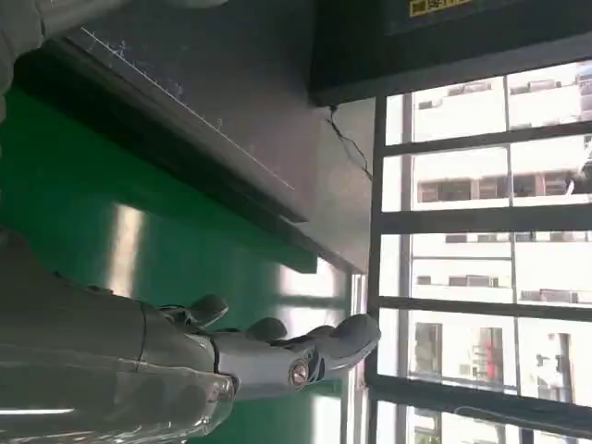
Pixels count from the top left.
is the spot at pixel (x=52, y=259) closer than 53 centimeters to the camera
Write 1 for yes and 0 for no.
1

is the spot at pixel (x=388, y=29) closer than 25 centimeters to the camera
Write 1 for yes and 0 for no.
0

is the spot at pixel (x=335, y=75) closer than 19 centimeters to the camera
Write 1 for yes and 0 for no.
0

is the spot at pixel (x=405, y=21) closer than 80 centimeters to the camera
Write 1 for yes and 0 for no.
1

